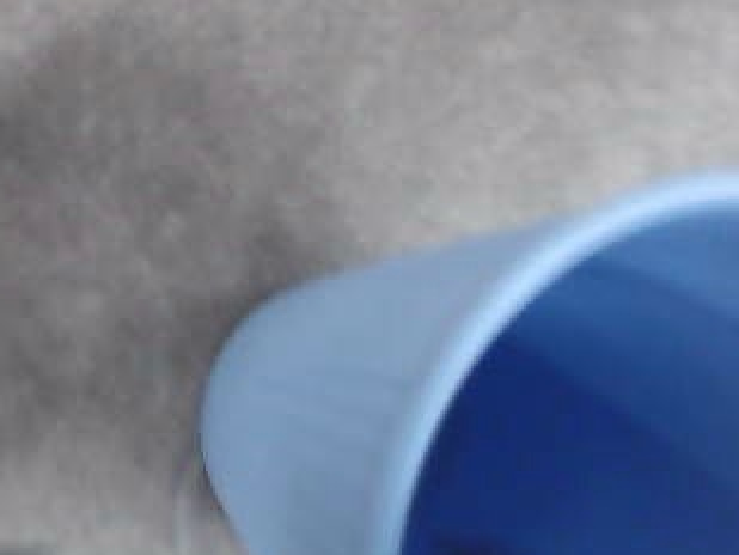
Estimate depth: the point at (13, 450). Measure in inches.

7.5in.

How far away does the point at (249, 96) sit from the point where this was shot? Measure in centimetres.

It's 20.9cm away.

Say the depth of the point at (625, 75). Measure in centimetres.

The point at (625, 75) sits about 24.3cm away.

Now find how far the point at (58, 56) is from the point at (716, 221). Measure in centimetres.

The distance is about 11.8cm.

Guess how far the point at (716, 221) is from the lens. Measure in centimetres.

Maybe 13.6cm.

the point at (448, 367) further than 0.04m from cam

Yes.

